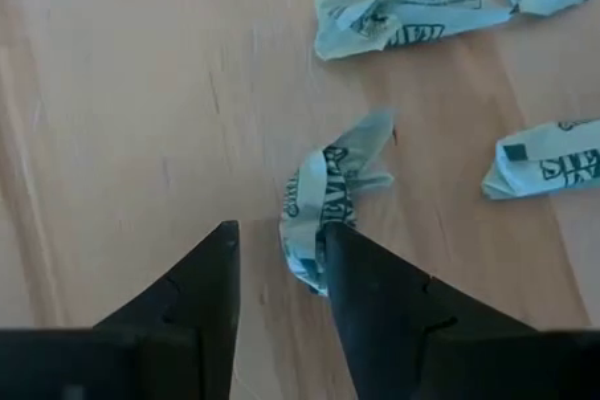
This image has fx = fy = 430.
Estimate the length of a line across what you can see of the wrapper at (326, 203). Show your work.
Physical size ≈ 5.3 cm
Opposite edges: (289, 268), (381, 111)
Apparent size = √((381 - 289)² + (268 - 111)²) = 182 px
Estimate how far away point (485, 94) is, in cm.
13.3
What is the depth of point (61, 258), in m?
0.120
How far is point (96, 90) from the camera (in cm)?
13.0
